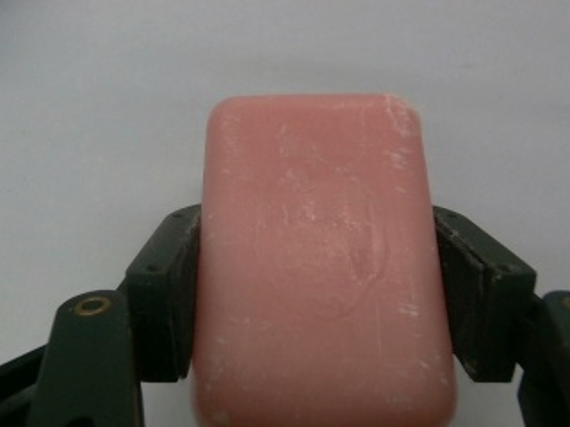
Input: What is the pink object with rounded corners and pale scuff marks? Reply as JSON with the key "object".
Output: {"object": "bar of soap"}
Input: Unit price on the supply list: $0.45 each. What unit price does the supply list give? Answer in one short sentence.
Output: The supply list gives a unit price of $0.45.
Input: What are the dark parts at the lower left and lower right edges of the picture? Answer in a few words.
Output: The gripper's fingers
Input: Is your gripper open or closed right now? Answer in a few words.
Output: Open, around an object
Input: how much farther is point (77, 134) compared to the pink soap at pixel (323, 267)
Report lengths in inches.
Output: 2.5
